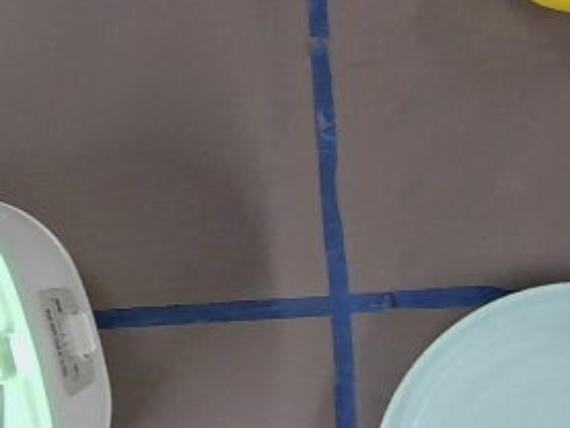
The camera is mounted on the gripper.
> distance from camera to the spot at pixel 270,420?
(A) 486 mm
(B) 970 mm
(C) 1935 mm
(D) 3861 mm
(A) 486 mm
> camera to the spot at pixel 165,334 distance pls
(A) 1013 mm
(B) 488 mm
(B) 488 mm
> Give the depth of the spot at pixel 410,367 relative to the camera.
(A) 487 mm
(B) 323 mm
(A) 487 mm
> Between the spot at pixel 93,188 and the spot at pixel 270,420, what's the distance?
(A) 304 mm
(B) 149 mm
(B) 149 mm
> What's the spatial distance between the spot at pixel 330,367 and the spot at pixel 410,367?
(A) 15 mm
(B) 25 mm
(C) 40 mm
(C) 40 mm
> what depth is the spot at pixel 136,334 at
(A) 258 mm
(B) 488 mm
(B) 488 mm
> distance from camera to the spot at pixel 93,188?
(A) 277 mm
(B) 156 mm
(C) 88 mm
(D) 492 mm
(D) 492 mm
